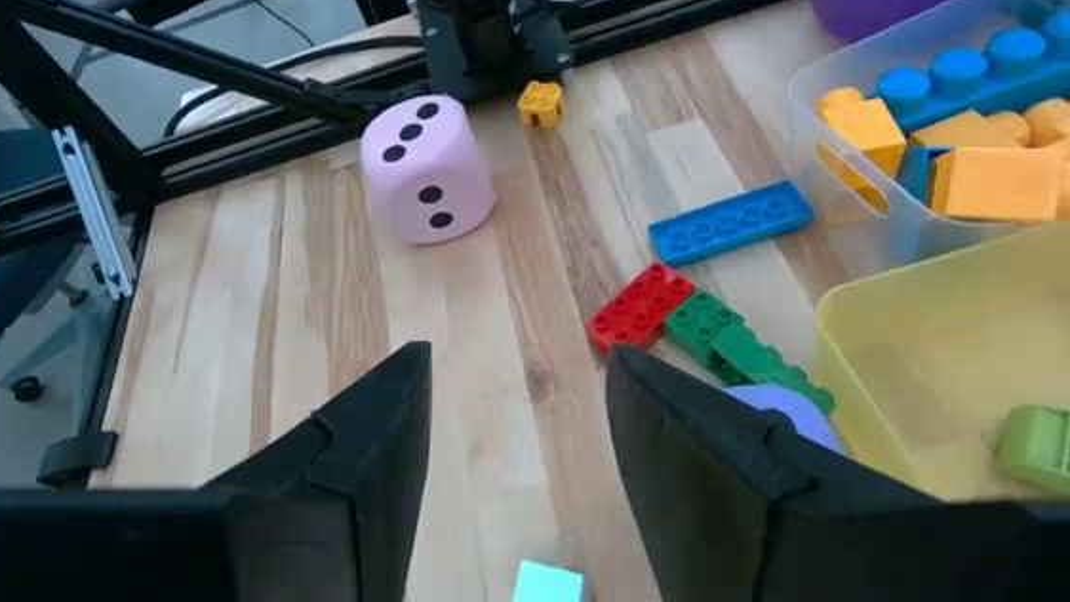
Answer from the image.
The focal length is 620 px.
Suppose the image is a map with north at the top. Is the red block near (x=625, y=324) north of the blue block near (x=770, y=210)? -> no
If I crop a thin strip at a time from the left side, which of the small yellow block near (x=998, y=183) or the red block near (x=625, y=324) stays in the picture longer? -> the small yellow block
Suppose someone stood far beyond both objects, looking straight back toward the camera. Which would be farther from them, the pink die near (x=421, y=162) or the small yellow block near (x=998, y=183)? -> the small yellow block
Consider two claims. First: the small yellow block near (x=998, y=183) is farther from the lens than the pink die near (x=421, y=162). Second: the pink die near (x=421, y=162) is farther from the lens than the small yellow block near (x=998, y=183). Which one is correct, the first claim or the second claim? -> the second claim
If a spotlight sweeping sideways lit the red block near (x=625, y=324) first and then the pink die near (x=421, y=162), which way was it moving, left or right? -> left
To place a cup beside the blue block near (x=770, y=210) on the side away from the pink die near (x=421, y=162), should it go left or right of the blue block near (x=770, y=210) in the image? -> right
